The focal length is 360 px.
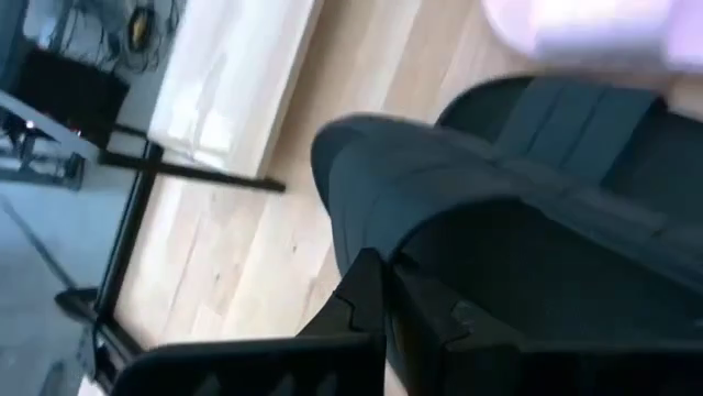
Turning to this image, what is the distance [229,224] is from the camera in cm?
41.1

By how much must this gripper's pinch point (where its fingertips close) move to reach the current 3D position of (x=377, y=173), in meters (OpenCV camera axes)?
(-0.002, -0.029, 0.013)

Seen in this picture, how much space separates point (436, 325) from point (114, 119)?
259.3 cm

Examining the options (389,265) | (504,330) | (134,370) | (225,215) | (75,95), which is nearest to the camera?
(134,370)

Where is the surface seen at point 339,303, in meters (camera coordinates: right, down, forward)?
(-0.003, 0.020, 0.071)

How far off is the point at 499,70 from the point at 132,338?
537mm

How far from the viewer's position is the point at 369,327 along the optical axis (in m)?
0.061

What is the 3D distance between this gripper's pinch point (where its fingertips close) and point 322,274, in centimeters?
23.9

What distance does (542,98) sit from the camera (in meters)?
0.211

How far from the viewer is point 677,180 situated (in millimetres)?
187

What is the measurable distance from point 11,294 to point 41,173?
1.082 metres

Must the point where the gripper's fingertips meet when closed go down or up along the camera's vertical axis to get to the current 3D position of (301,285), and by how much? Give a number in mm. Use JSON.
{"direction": "down", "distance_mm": 64}

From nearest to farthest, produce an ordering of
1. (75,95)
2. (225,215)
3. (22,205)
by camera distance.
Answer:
(225,215) → (75,95) → (22,205)

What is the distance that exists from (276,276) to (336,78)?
0.689 feet

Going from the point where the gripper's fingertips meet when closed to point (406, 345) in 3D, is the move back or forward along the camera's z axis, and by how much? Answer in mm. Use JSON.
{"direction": "back", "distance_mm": 27}

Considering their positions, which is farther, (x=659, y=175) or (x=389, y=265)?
(x=659, y=175)

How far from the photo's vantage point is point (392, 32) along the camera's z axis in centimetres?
32.7

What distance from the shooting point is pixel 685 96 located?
221 millimetres

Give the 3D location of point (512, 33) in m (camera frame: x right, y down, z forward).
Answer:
(0.117, -0.124, 0.260)

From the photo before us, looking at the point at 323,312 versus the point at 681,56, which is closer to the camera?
the point at 323,312

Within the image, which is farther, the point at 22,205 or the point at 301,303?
the point at 22,205

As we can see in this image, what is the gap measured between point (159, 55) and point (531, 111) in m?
2.253

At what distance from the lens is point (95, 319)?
480mm

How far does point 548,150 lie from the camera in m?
0.204

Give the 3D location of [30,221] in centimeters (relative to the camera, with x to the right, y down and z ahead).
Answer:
(-239.8, 14.9, 260.0)

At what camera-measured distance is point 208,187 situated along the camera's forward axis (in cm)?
43.4

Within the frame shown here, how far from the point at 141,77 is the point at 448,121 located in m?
2.305
